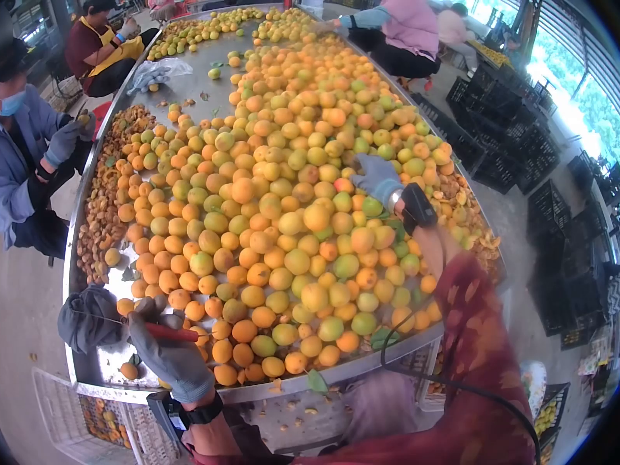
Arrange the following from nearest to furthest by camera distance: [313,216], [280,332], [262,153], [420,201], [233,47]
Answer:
[420,201] → [280,332] → [313,216] → [262,153] → [233,47]

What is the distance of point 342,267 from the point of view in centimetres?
42.5

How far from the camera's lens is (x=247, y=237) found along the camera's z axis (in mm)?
431

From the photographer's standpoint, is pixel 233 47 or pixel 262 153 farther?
pixel 233 47

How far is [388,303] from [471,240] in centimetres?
24.9

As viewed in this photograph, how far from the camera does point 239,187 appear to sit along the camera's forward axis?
43.4 centimetres

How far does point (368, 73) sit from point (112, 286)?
102.1 cm

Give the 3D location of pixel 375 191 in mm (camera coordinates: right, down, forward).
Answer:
(123, -76, 431)

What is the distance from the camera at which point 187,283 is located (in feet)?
1.237

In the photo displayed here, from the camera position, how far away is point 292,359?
34.7 cm

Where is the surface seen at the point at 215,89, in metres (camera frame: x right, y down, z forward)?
(-0.318, -0.494, 0.666)

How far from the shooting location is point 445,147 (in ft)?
1.757

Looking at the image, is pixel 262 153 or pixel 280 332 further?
pixel 262 153

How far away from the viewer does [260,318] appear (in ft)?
1.223

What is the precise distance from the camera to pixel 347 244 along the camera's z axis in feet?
1.450

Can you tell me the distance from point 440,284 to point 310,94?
52.3 centimetres

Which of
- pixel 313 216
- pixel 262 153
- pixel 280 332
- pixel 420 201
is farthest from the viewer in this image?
pixel 262 153

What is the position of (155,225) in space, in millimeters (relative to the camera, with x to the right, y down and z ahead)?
(-310, -12, 409)

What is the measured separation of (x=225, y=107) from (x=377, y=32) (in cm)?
115.6

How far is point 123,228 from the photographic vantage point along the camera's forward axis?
16.48 inches

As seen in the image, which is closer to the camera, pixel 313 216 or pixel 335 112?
pixel 313 216

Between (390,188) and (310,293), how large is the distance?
9.17 inches

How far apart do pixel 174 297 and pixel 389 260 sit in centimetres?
39.9
